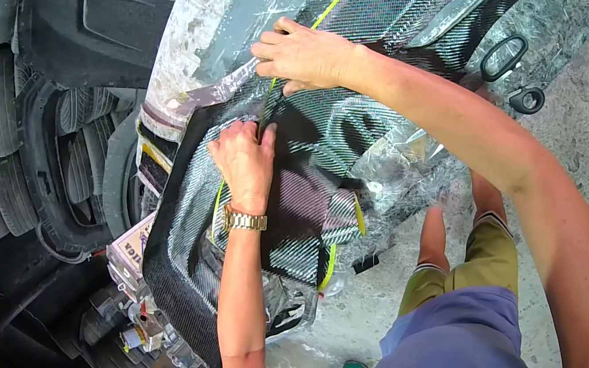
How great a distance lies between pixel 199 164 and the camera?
450 millimetres

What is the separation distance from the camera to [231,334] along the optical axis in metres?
0.31

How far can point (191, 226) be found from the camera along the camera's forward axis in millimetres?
520

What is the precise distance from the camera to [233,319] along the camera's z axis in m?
0.32

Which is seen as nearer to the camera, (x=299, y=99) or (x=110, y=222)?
(x=299, y=99)

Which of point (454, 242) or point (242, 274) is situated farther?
point (454, 242)

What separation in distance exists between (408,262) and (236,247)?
49.31 inches

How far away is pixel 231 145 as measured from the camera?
36.5cm

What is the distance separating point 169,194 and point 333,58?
0.36 meters

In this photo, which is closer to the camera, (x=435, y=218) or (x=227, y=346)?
(x=227, y=346)

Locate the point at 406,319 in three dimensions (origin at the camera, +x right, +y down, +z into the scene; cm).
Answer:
(26.5, 33.2, 56.5)

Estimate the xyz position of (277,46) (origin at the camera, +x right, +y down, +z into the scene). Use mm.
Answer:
(-25, -174, 315)

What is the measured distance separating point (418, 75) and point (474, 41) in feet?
0.49

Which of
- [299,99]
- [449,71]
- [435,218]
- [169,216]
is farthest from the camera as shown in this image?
[435,218]

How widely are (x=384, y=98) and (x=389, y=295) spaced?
4.917 feet

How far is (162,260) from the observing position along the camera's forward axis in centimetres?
55.3

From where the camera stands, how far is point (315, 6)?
323 mm

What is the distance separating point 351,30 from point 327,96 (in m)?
0.12

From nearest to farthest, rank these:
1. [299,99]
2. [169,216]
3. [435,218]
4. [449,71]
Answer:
[449,71] → [299,99] → [169,216] → [435,218]

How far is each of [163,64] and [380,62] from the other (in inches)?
21.59

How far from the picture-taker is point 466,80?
308mm

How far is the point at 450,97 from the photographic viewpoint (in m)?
0.22

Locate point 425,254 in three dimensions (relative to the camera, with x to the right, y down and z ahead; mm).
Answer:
(418, 229, 786)
